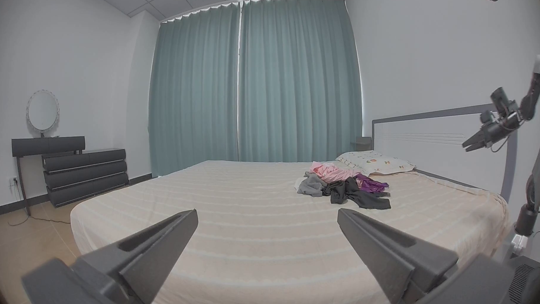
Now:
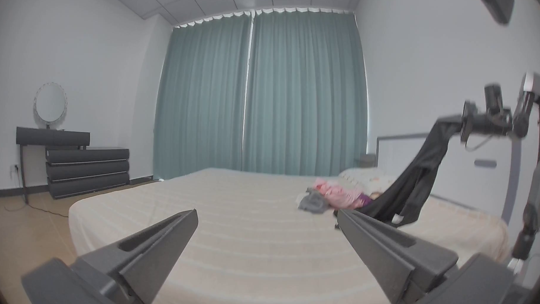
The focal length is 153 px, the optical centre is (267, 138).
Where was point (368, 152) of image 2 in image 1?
[364, 135]
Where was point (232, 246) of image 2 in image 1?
[234, 232]
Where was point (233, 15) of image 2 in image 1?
[221, 6]
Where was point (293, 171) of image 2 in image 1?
[290, 158]
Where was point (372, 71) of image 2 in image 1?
[364, 55]
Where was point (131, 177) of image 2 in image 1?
[130, 177]
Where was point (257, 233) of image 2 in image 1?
[258, 219]
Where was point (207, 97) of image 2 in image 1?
[199, 90]
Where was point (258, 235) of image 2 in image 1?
[259, 220]
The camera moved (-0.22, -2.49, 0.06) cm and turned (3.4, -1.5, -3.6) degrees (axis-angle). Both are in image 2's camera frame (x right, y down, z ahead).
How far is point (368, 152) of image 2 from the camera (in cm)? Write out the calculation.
In image 1: (364, 135)
Lens distortion: too large to triangulate
Depth ≈ 178.4 cm
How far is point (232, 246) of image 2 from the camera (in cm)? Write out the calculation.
In image 1: (234, 232)
Lens distortion: too large to triangulate
Depth ≈ 42.3 cm
